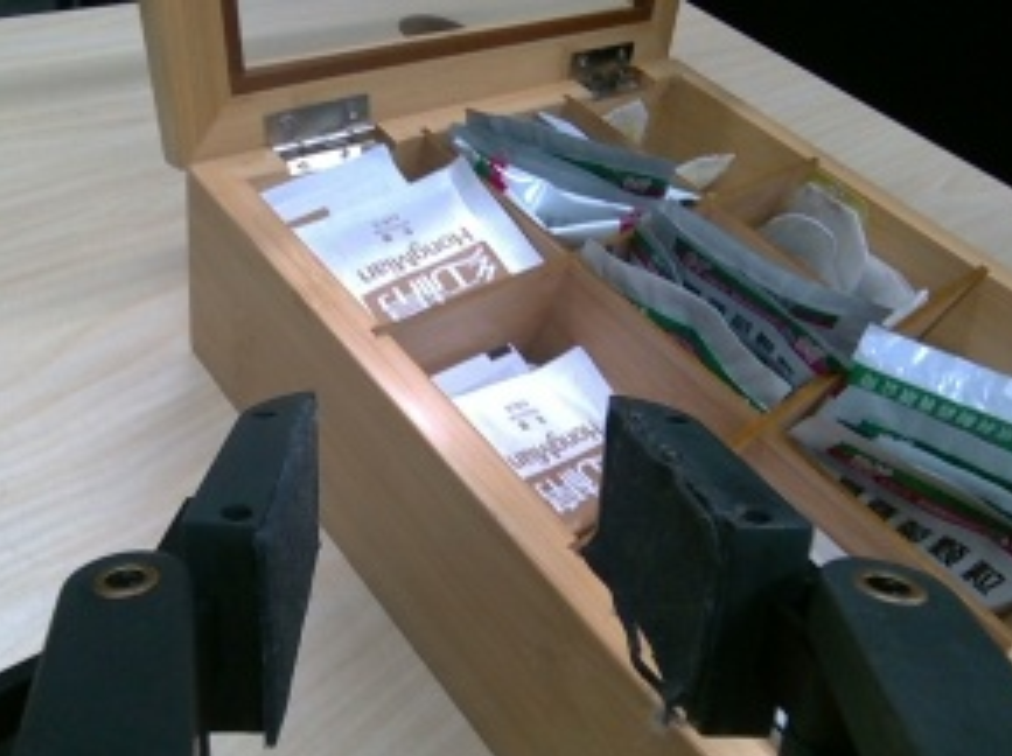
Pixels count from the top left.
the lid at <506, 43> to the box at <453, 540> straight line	188 mm.
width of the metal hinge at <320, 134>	19 mm.
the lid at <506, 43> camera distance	268 mm.
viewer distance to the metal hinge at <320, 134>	236 mm.
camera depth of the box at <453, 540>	173 mm.
